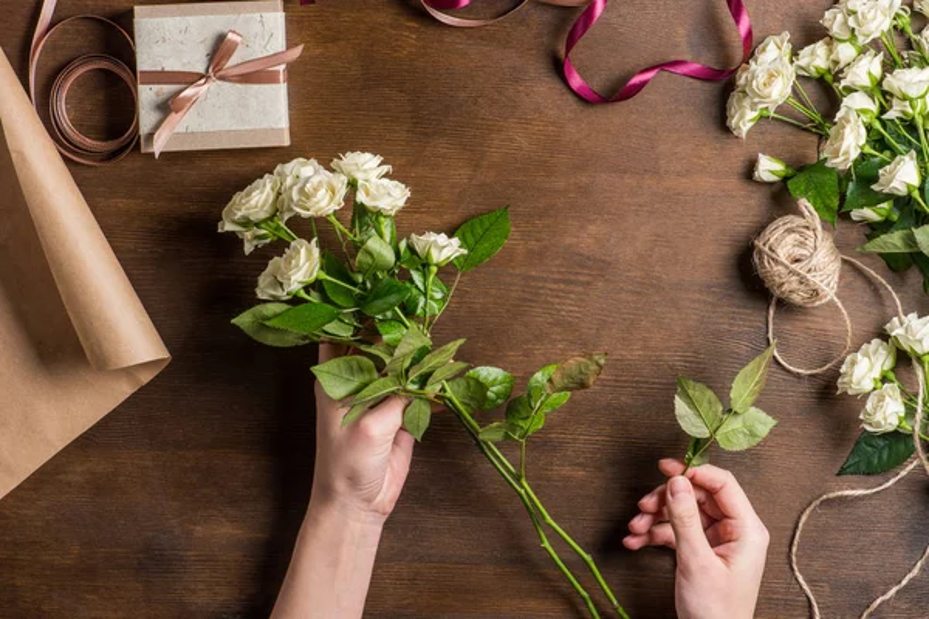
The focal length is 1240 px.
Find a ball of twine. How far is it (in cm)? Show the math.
Location: (798, 259)
Opposite edges: (781, 217), (816, 305)
Size in the image = sqrt((816 - 781)**2 + (305 - 217)**2) = 95 px
True size ~ 7.7 cm
Depth = focal length * true size / size in the image = 1240 * 7.7 / 95 = 100.5 cm
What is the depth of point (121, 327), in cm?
97.3
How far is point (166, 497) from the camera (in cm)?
105.6
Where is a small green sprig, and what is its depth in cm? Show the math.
Location: (723, 420)
Opposite edges: (685, 457), (773, 353)
Size in the image = sqrt((773 - 685)**2 + (457 - 353)**2) = 136 px
True size ~ 10.8 cm
Depth = focal length * true size / size in the image = 1240 * 10.8 / 136 = 98.5 cm
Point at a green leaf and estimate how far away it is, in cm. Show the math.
Location: (265, 331)
Opposite edges: (239, 314), (308, 342)
Size in the image = sqrt((308 - 239)**2 + (342 - 314)**2) = 74 px
True size ~ 5.7 cm
Depth = focal length * true size / size in the image = 1240 * 5.7 / 74 = 95.5 cm
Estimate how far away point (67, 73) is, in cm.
103.7
